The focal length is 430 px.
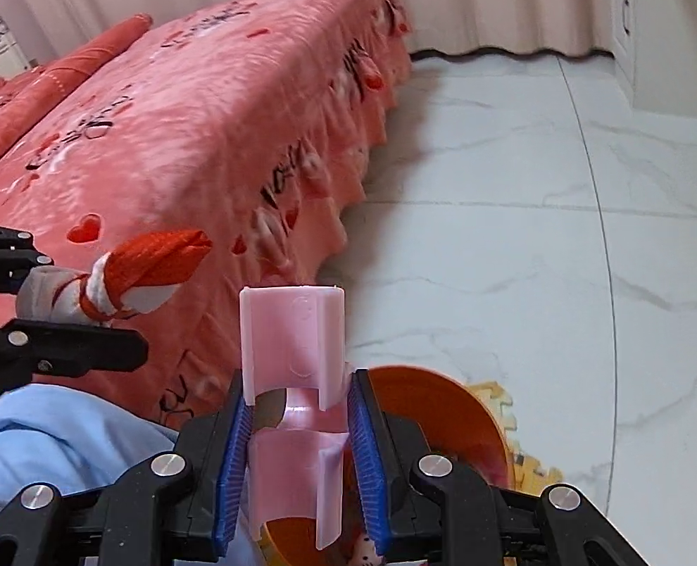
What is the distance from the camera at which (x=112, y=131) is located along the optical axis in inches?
24.83

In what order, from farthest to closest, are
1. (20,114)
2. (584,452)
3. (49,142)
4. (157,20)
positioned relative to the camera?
(157,20)
(20,114)
(49,142)
(584,452)

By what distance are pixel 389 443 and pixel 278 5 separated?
3.695 ft

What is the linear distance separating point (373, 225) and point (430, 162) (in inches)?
11.31

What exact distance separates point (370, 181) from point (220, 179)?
688 millimetres

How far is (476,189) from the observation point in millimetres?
1071

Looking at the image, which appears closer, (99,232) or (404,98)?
(99,232)

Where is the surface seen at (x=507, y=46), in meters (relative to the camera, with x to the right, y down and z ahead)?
(0.678, -0.945, 1.504)

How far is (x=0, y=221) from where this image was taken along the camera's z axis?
0.557 metres

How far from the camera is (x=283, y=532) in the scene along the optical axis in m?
0.351

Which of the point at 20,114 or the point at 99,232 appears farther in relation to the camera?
the point at 20,114

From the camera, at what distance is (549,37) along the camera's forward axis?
1402 mm

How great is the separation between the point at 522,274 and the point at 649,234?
35.2cm

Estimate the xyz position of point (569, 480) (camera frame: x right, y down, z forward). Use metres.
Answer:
(0.361, 0.311, 0.580)

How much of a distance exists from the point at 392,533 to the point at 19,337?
5.07 inches

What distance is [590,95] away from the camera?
48.97 inches

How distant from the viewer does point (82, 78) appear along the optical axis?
48.33 inches

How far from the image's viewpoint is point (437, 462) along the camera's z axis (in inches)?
3.28

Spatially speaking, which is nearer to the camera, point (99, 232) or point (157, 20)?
point (99, 232)

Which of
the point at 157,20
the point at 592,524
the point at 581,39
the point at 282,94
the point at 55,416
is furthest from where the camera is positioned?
the point at 157,20

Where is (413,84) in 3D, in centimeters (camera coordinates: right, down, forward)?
(26.9, -76.1, 155.4)

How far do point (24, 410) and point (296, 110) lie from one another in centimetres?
65.1

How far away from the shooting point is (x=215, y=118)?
1.902 feet
